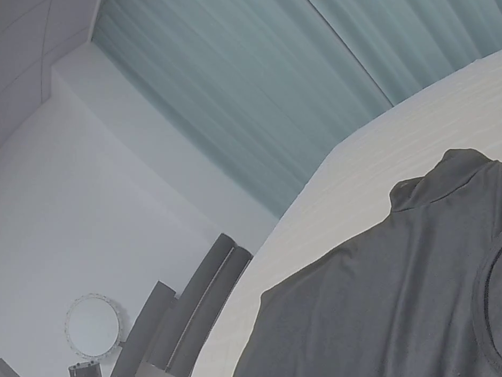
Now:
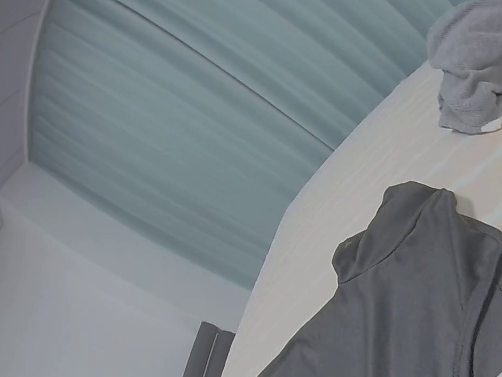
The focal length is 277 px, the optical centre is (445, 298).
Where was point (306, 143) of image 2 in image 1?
[368, 90]
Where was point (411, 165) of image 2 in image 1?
[473, 136]
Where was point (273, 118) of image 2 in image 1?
[344, 59]
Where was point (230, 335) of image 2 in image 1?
[246, 251]
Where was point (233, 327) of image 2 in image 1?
[254, 242]
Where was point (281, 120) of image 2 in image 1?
[351, 63]
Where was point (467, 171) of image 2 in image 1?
out of view
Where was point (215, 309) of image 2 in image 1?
[237, 224]
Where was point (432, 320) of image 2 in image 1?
[467, 246]
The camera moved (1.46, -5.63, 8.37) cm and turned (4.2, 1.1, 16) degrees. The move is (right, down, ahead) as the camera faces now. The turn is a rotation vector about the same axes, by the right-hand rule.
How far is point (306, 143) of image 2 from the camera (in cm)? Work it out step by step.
Match in image 1: (368, 90)
Lens distortion: too large to triangulate
Depth ≈ 135.7 cm
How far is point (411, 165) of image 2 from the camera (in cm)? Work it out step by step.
Match in image 1: (473, 136)
Lens distortion: too large to triangulate
Depth ≈ 40.1 cm
